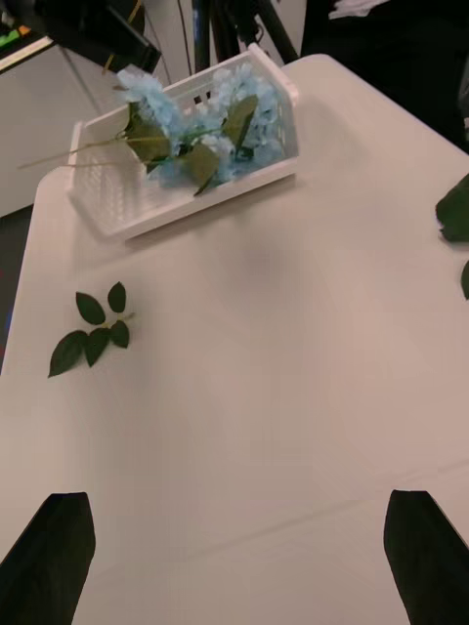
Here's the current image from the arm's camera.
Operator: Find the depth of the surface at (407, 354). (Unit: centimeters)
Robot: about 38.1 cm
Operator: How far off is the blue flowers at (200, 127) from whoever took this picture? (Unit: centimeters)
Robot: about 63.0 cm
Operator: quick check: the surface at (421, 340) or the surface at (29, 415) closer to cam?
Robot: the surface at (421, 340)
Operator: Guess how far the surface at (319, 402) is from the lens. (Unit: centimeters)
Robot: about 38.0 cm
